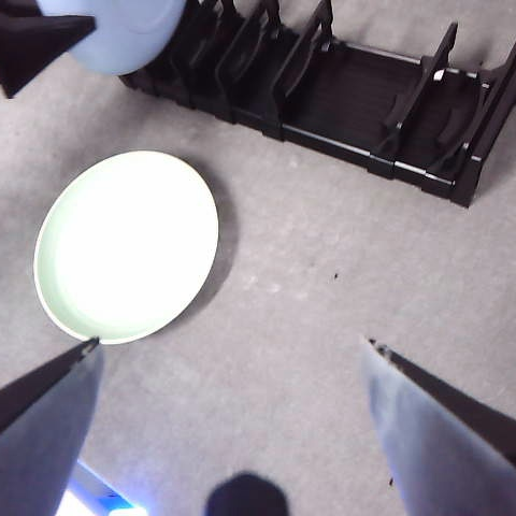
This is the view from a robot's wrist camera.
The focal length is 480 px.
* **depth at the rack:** 46.9 cm.
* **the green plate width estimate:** 19.8 cm.
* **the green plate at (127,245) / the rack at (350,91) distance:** 26.9 cm.
